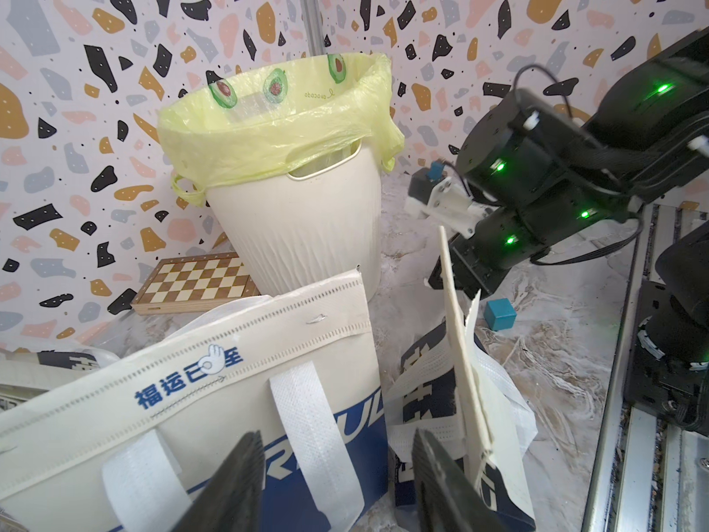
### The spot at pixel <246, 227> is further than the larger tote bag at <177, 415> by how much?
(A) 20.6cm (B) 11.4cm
A

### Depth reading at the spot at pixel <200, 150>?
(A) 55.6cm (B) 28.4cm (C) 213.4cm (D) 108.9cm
B

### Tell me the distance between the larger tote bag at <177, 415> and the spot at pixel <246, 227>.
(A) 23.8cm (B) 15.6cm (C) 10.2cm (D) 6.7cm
A

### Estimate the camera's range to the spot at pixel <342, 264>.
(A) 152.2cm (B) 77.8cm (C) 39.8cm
C

